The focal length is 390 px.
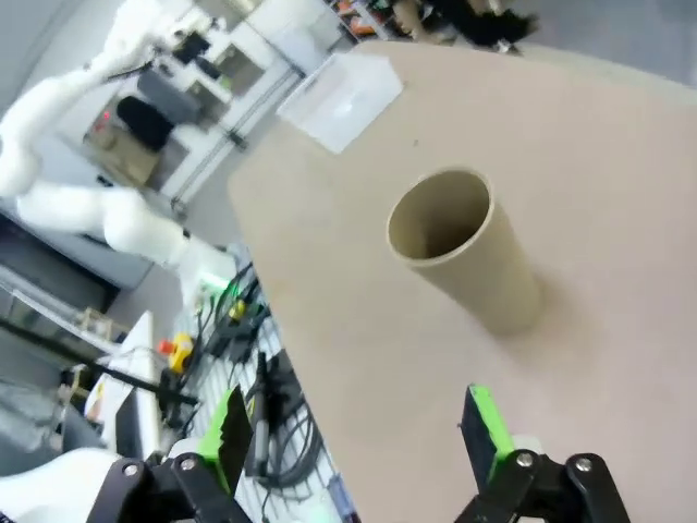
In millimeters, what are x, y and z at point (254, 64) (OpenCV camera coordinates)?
(-951, -2095, 3471)

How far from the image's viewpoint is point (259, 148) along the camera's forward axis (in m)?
1.04

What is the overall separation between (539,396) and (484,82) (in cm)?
49.5

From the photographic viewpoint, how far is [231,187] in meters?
1.02

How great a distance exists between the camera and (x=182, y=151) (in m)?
3.72

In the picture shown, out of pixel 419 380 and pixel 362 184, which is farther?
pixel 362 184

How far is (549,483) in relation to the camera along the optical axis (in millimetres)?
91

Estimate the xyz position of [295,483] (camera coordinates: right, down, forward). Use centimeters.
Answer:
(-9.2, 35.3, 60.5)

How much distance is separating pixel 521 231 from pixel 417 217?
0.16 m

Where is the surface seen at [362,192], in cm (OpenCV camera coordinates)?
(2.0, -13.3, 62.4)

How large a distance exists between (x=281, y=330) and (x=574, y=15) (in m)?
2.42

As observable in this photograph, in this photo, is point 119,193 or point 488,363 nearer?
point 488,363

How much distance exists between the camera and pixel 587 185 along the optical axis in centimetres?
37.0

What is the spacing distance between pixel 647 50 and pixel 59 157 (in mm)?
4570

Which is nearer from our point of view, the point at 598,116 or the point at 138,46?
the point at 598,116

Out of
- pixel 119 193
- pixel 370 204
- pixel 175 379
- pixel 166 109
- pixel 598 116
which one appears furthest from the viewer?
pixel 166 109

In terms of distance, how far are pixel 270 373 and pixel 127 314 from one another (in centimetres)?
390.2

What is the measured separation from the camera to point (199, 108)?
3.40m

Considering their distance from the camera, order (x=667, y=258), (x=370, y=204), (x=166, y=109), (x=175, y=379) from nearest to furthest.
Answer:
(x=667, y=258), (x=370, y=204), (x=175, y=379), (x=166, y=109)

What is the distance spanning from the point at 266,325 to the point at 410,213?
61.3 centimetres

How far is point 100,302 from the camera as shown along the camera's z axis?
4.49 meters

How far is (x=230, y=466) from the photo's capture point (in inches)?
4.56

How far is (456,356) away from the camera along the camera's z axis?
38.3 centimetres
